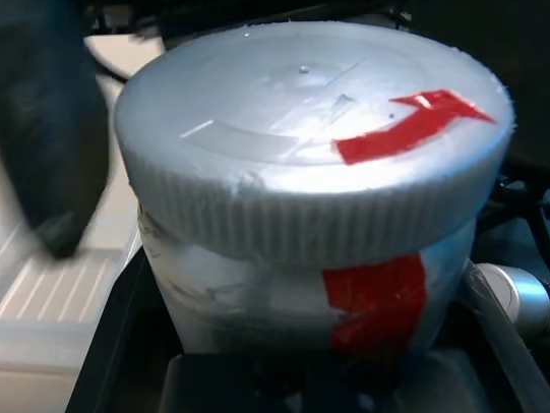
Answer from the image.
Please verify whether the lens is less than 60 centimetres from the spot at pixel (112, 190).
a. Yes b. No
a
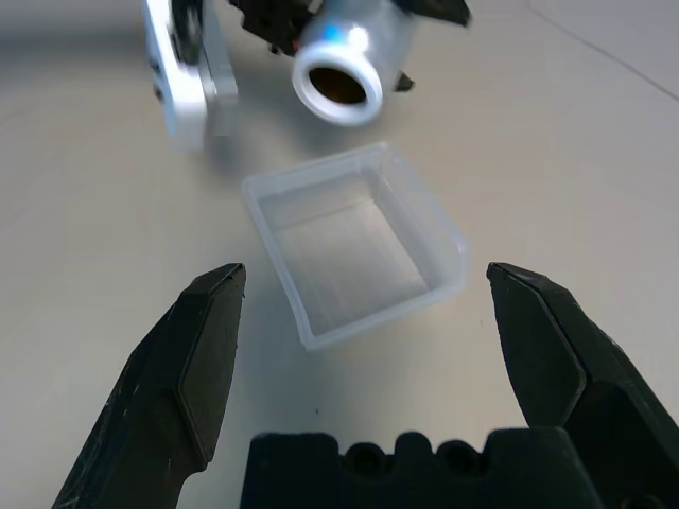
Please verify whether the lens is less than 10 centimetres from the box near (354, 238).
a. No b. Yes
a
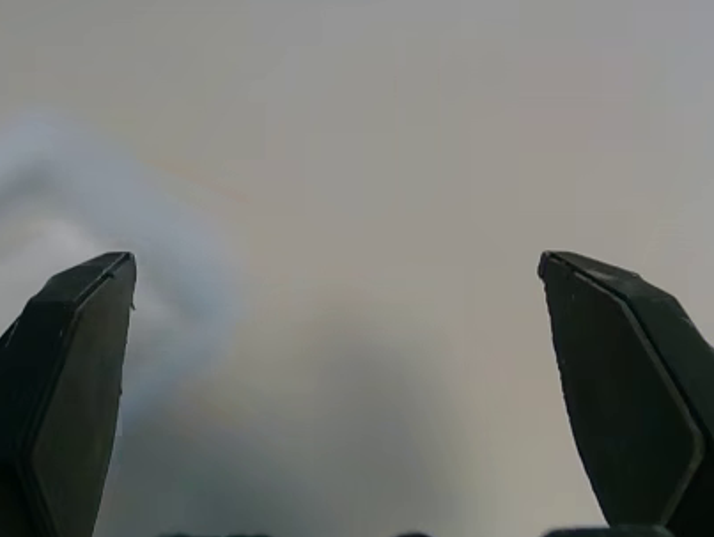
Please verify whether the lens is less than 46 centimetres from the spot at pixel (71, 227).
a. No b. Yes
b
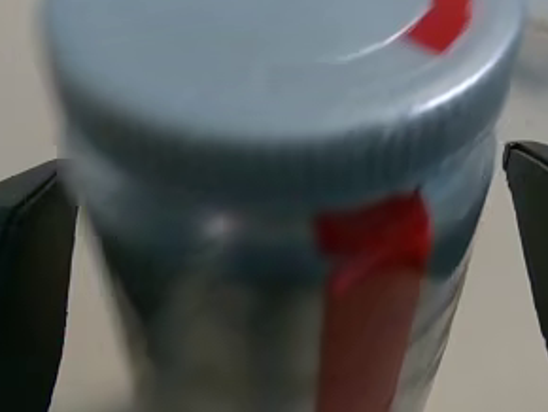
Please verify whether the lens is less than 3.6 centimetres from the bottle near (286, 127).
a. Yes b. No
b
